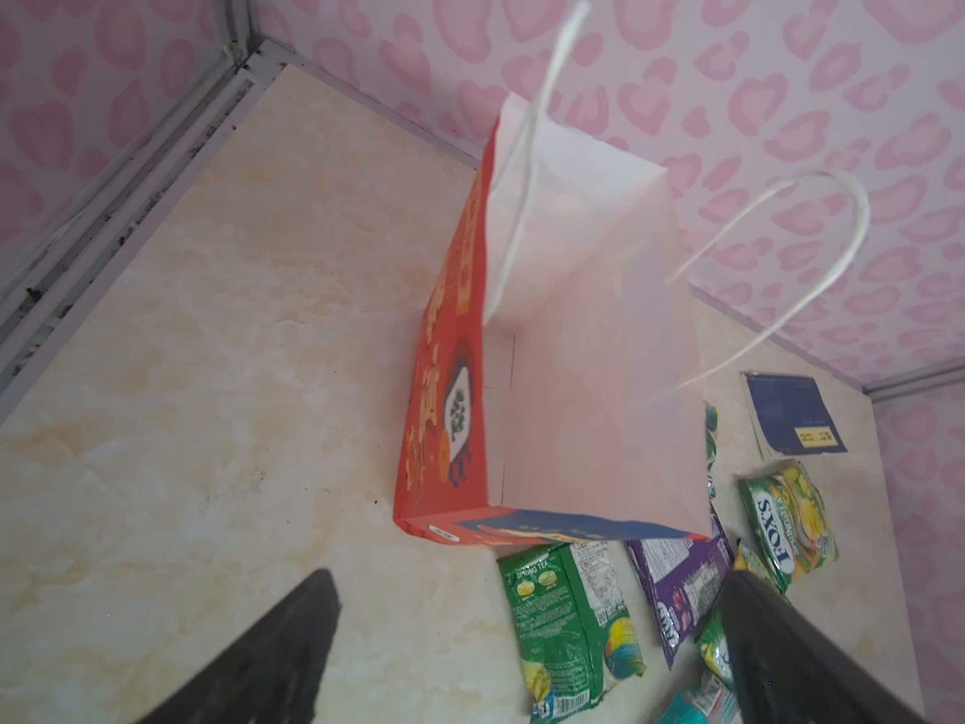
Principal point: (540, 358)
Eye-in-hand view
> If the gripper's fingertips are the origin and the axes are the camera's (x forward, y right, z down), what are the green packet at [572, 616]'s coordinates in centimeters?
(29.5, 4.2, 17.9)
> Please determine the vector pointing from the gripper's fingertips to the purple snack, with components in centimeters along the camera axes (x forward, y right, z down).
(36.6, 17.4, 17.1)
